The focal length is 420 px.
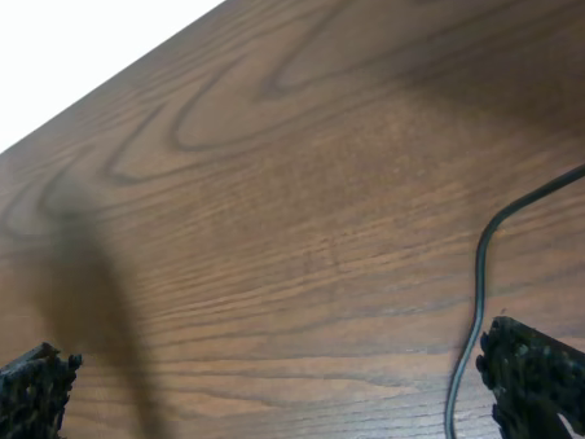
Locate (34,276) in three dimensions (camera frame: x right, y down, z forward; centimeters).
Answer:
(-29.5, 6.5, 45.6)

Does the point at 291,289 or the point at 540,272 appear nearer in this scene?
the point at 540,272

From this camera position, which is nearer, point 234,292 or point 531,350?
point 531,350

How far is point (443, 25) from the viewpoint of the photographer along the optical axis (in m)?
0.293

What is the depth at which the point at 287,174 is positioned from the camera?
33.1 cm

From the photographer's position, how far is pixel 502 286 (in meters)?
0.260

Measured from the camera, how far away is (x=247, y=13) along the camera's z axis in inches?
14.43

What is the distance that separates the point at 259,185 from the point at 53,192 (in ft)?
0.892

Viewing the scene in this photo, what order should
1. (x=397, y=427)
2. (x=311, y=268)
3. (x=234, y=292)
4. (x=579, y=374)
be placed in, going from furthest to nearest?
(x=234, y=292), (x=311, y=268), (x=397, y=427), (x=579, y=374)

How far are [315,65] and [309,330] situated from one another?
20.4cm

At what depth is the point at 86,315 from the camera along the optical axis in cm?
41.1

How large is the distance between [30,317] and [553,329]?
0.490 meters

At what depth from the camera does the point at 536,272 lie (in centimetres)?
25.4

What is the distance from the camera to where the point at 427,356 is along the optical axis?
27.3 centimetres

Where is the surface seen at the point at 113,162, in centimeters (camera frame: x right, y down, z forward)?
(-18.5, -5.9, 42.0)

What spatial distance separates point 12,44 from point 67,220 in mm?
181

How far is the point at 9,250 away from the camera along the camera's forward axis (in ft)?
1.584

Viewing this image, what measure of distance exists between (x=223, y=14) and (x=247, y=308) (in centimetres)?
26.4

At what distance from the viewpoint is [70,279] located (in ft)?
1.401

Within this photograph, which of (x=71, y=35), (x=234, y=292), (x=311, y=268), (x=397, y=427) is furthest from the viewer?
(x=71, y=35)

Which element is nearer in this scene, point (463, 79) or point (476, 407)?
point (476, 407)

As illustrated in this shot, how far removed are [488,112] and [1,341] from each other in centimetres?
54.9

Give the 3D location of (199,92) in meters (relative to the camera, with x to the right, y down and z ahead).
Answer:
(-0.085, -0.117, 0.380)
